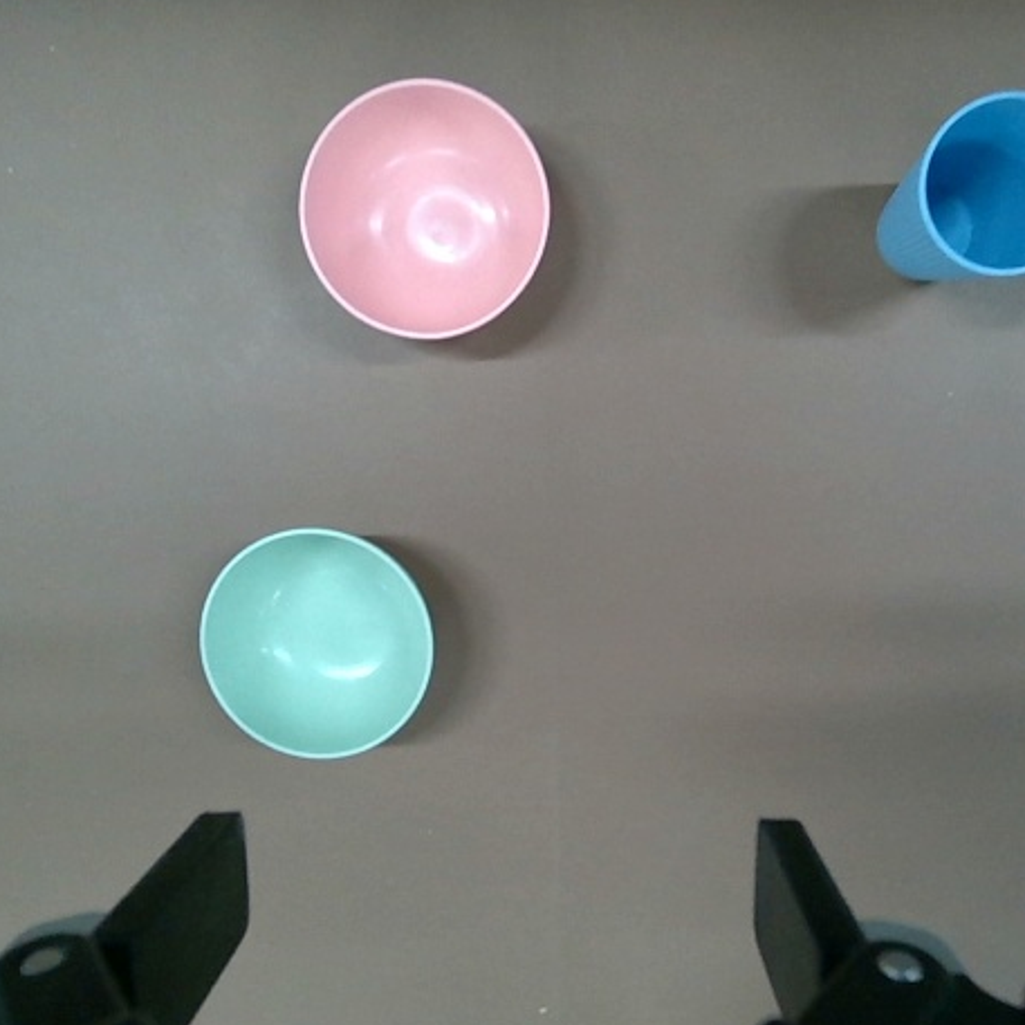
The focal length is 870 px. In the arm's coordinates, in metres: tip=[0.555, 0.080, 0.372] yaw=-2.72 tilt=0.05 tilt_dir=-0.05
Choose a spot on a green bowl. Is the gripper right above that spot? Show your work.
Green bowl: pixel (315, 620)
Where the gripper would land: (572, 562)
Offset right in the image ≈ -0.160 m
Offset up in the image ≈ -0.034 m
Image right, in the arm's axes = (cos(yaw), sin(yaw)) = (cos(-2.72), sin(-2.72)) = (-0.912, -0.409)
Image up, in the arm's axes = (-sin(yaw), cos(yaw)) = (0.409, -0.912)
Move = offset right · image right + offset up · image up = -0.160 · (-0.912, -0.409) + (-0.034) · (0.409, -0.912) = (0.132, 0.096) m
Goal = tip + move = (0.555, 0.080) + (0.132, 0.096) = (0.687, 0.176) m
Distance to move = √(0.132² + 0.096²) = 0.163 m
Lined up (within 0.02 m)? 0.163 ≥ 0.02, so no
